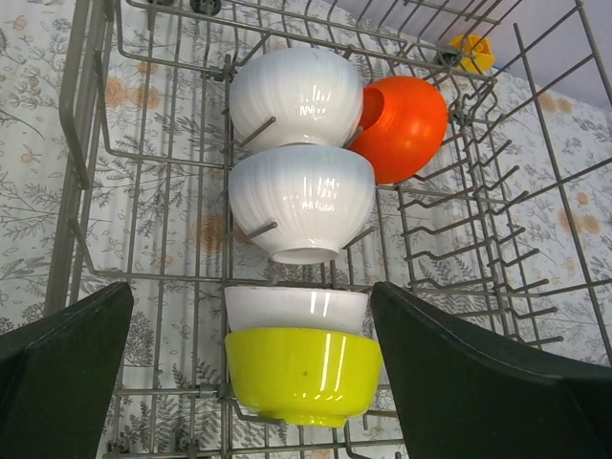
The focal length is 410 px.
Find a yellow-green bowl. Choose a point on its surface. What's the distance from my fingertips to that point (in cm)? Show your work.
Where the fingertips would meet: pixel (254, 285), depth ≈ 14.9 cm
Yellow-green bowl: pixel (304, 370), depth ≈ 24.7 cm
Forward = object depth - fingertip depth = 24.7 - 14.9 = 9.8 cm
Right of the fingertips ≈ 2.9 cm
Down from the fingertips ≈ 6.3 cm
Distance = √(forward² + right² + down²) = √(9.8² + 2.9² + 6.3²) = 12.0 cm
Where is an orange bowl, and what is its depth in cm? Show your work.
Pixel: (403, 121)
Edge pixels: (385, 183), (413, 78)
Size in pixels = √((413 - 385)² + (183 - 78)²) = 109 px
Actual size ≈ 10.3 cm
Distance = focal length × actual size / size in pixels = 410 × 10.3 / 109 = 38.7 cm
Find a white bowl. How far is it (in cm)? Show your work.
Pixel: (298, 85)
Edge pixels: (230, 102), (361, 93)
Size in pixels = √((361 - 230)² + (102 - 93)²) = 131 px
Actual size ≈ 10.8 cm
Distance = focal length × actual size / size in pixels = 410 × 10.8 / 131 = 33.8 cm
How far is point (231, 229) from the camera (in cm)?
39.8
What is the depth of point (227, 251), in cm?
39.2
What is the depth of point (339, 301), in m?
0.274
